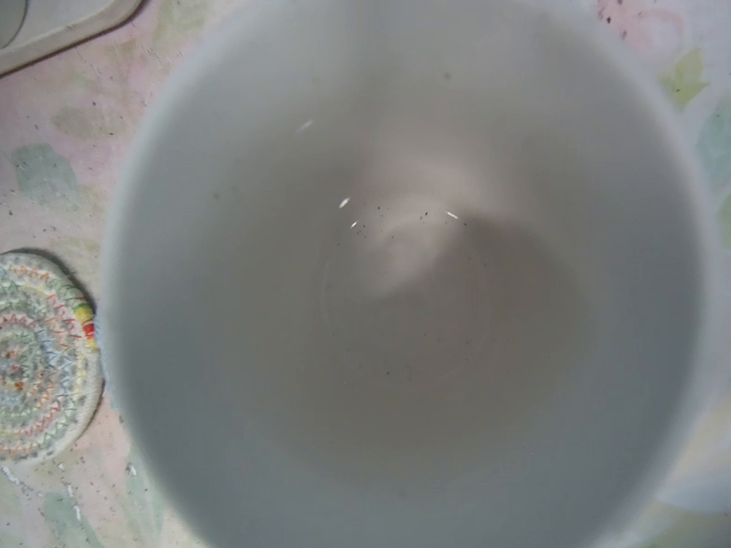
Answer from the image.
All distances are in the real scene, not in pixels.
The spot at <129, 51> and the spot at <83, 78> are 30 millimetres apart.
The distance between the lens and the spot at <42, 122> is 195 millimetres.
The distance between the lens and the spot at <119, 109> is 185 millimetres.
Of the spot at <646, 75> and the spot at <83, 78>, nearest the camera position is the spot at <646, 75>.
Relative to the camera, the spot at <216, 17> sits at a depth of 175 millimetres.
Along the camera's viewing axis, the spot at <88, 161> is 188 millimetres out.
